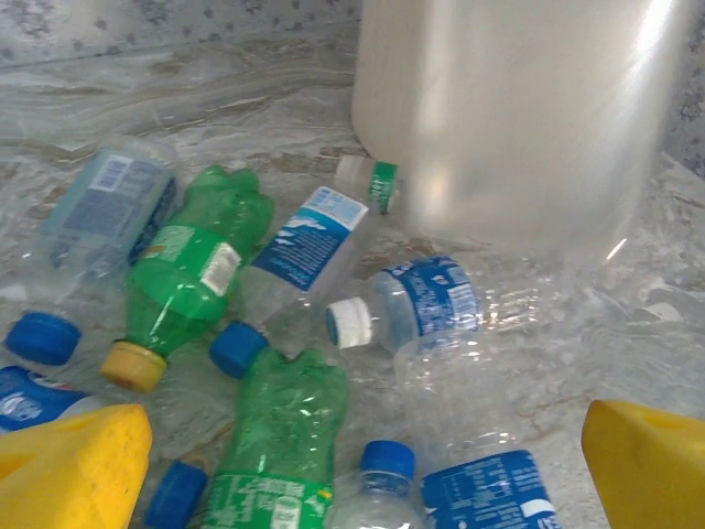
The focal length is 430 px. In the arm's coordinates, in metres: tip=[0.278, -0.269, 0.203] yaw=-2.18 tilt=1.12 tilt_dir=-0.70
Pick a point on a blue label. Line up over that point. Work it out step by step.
Blue label: at (496, 490)
Going straight down, the gripper lands at: (307, 516)
Offset right in the picture ≈ 0.090 m
Offset up in the picture ≈ 0.014 m
Picture right, in the arm's axes = (cos(yaw), sin(yaw)) = (cos(-2.18), sin(-2.18)) = (-0.572, -0.820)
Picture up, in the arm's axes = (-sin(yaw), cos(yaw)) = (0.820, -0.572)
Move = offset right × picture right + offset up × picture up = 0.090 × (-0.572, -0.820) + 0.014 × (0.820, -0.572) = (-0.040, -0.082) m
Target = tip + move = (0.278, -0.269) + (-0.040, -0.082) = (0.238, -0.351) m
Length of the move = √((-0.040)² + (-0.082)²) = 0.091 m
Lined up before the move (within 0.02 m)? 0.091 ≥ 0.02, so no
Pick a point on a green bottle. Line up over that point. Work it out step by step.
Green bottle: at (180, 281)
Going straight down, the gripper lands at: (307, 516)
Offset right in the picture ≈ -0.083 m
Offset up in the picture ≈ 0.115 m
Picture right, in the arm's axes = (cos(yaw), sin(yaw)) = (cos(-2.18), sin(-2.18)) = (-0.572, -0.820)
Picture up, in the arm's axes = (-sin(yaw), cos(yaw)) = (0.820, -0.572)
Move = offset right × picture right + offset up × picture up = -0.083 × (-0.572, -0.820) + 0.115 × (0.820, -0.572) = (0.142, 0.002) m
Target = tip + move = (0.278, -0.269) + (0.142, 0.002) = (0.420, -0.267) m
Length of the move = √(0.142² + 0.002²) = 0.142 m
Lined up before the move (within 0.02 m)? 0.142 ≥ 0.02, so no
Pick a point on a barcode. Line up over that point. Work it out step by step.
Barcode: at (116, 165)
Going straight down, the gripper lands at: (307, 516)
Offset right in the picture ≈ -0.145 m
Offset up in the picture ≈ 0.199 m
Picture right, in the arm's axes = (cos(yaw), sin(yaw)) = (cos(-2.18), sin(-2.18)) = (-0.572, -0.820)
Picture up, in the arm's axes = (-sin(yaw), cos(yaw)) = (0.820, -0.572)
Move = offset right × picture right + offset up × picture up = -0.145 × (-0.572, -0.820) + 0.199 × (0.820, -0.572) = (0.246, 0.005) m
Target = tip + move = (0.278, -0.269) + (0.246, 0.005) = (0.524, -0.264) m
Length of the move = √(0.246² + 0.005²) = 0.246 m
Lined up before the move (within 0.02 m)? 0.246 ≥ 0.02, so no
